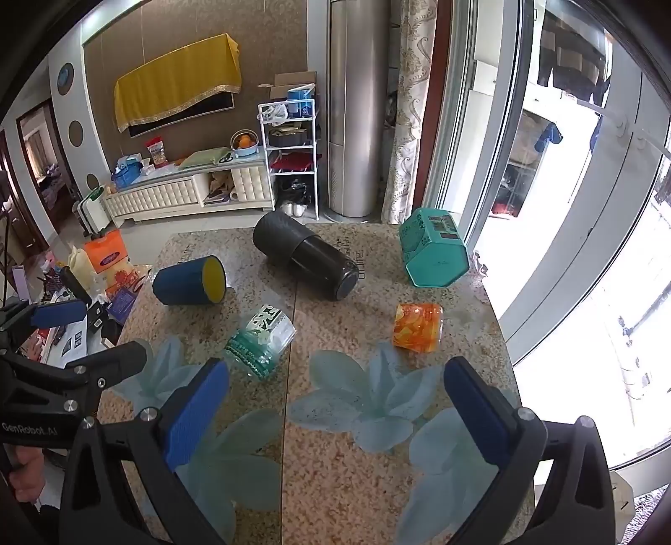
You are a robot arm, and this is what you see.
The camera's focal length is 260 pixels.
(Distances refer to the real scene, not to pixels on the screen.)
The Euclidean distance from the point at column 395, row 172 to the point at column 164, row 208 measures 1.876 meters.
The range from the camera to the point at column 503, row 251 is 1.492 meters.
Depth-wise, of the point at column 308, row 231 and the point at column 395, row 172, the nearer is the point at column 308, row 231.
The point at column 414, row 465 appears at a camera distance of 0.238 meters.
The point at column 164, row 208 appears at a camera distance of 1.778 meters.
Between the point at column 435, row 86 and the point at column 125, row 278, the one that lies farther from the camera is the point at column 435, row 86.
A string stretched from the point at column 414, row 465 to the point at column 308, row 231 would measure 0.359 meters.
